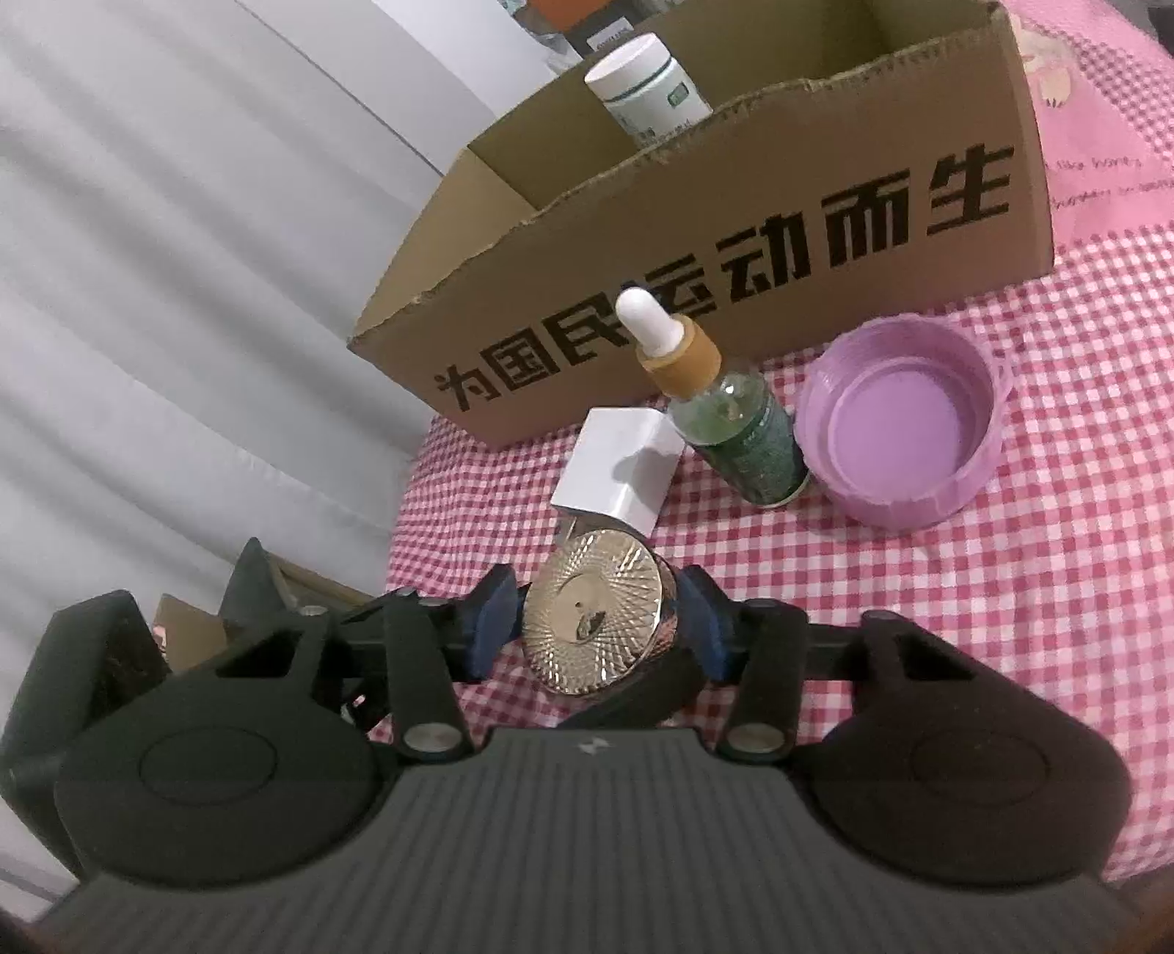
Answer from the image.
Question: width of the white charger, in m?
Answer: 0.045 m

Question: please estimate depth for the white charger
(Unit: m)
Answer: 0.215 m

Question: Can you see whether the dropper bottle or the curtain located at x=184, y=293 is farther from the camera?
Answer: The curtain

Question: depth of the gold lid
(Unit: m)
Answer: 0.146 m

Question: please estimate depth for the purple cap
(Unit: m)
Answer: 0.171 m

